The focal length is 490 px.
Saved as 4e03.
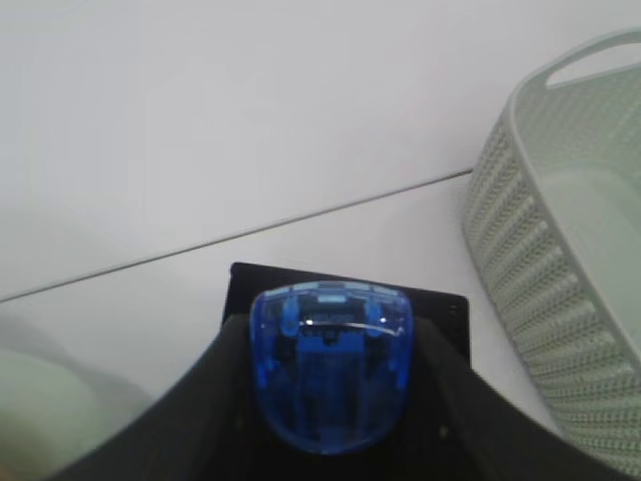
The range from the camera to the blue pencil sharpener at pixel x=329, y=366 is 100 millimetres.
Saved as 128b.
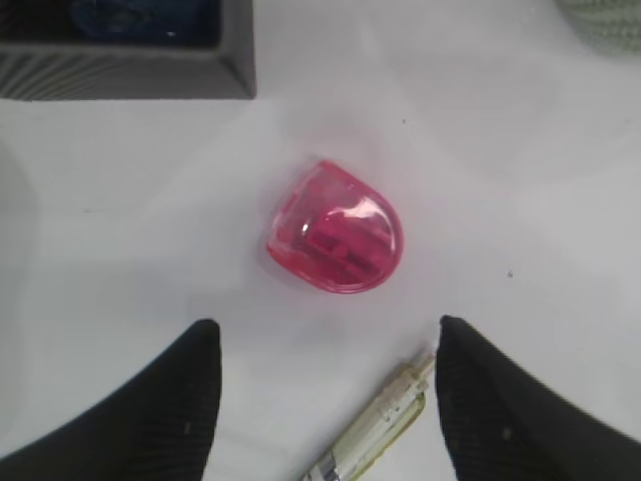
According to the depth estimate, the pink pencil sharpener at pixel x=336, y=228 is 153 millimetres from the camera.
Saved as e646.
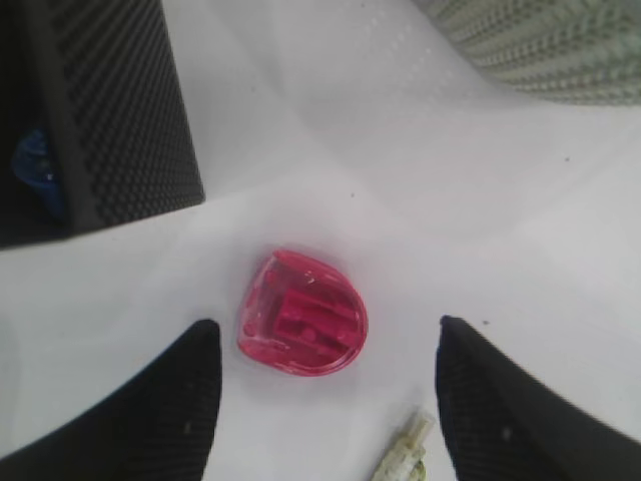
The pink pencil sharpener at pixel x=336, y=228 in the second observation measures 42 millimetres across.
